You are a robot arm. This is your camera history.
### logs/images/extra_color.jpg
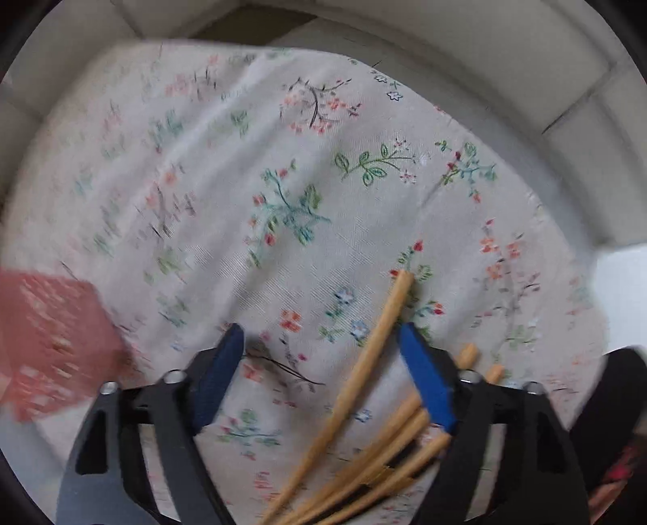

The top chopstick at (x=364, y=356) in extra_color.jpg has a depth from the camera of 10.5 centimeters.
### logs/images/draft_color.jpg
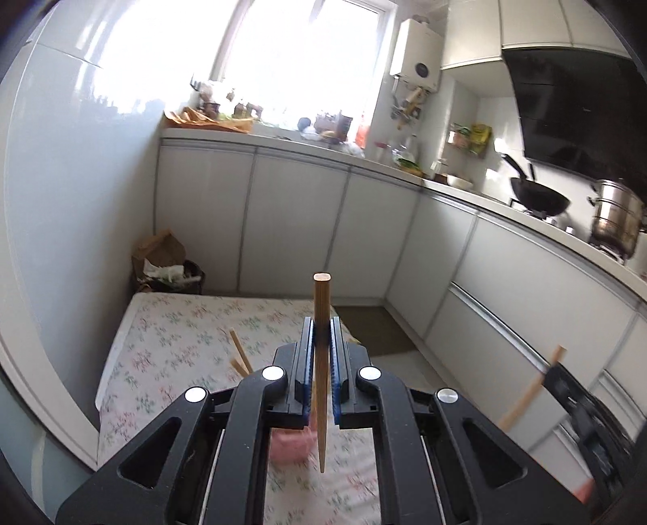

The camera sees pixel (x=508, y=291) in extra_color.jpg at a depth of 10.8 centimeters.
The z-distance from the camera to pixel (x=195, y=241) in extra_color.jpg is 12.0 centimeters.
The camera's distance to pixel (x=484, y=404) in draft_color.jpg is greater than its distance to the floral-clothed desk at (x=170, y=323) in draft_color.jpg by 17.6 centimeters.
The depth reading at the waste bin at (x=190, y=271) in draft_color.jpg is 77.8 centimeters.
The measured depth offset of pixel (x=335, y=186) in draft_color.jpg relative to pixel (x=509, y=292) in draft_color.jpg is 34.6 centimeters.
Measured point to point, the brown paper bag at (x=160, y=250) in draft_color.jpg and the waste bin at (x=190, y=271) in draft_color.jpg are 14.2 centimeters apart.
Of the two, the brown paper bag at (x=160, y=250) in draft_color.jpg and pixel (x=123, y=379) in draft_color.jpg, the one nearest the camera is pixel (x=123, y=379) in draft_color.jpg.
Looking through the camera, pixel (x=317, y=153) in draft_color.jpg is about 93.2 centimeters away.
